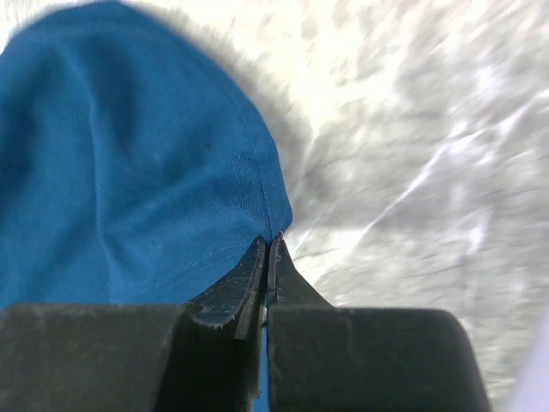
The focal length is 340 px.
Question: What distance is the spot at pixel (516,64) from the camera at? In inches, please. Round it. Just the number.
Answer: 6

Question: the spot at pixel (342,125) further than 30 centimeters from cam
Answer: No

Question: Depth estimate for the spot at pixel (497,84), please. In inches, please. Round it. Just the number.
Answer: 7

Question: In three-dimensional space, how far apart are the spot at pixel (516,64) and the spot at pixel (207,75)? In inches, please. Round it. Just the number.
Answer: 6

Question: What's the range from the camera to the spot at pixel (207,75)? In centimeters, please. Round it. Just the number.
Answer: 16

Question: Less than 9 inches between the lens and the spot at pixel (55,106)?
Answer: Yes

